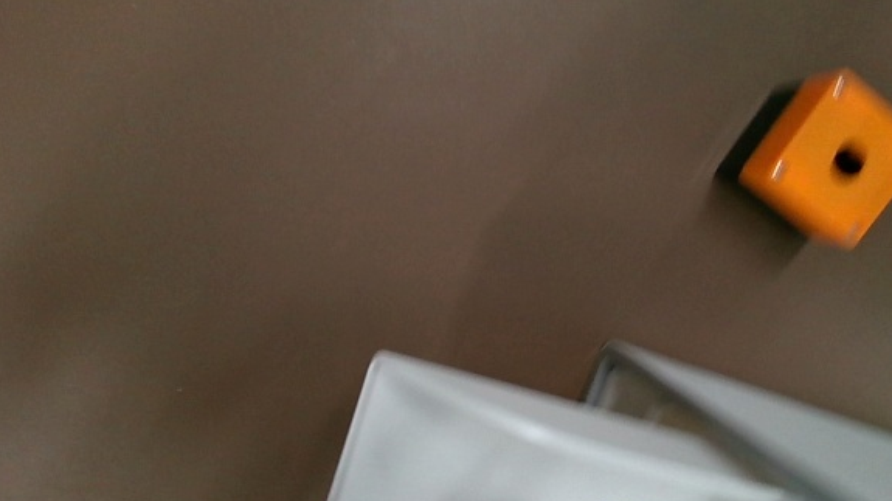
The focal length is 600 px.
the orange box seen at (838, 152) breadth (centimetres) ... 8.4
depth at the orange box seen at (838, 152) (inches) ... 14.5
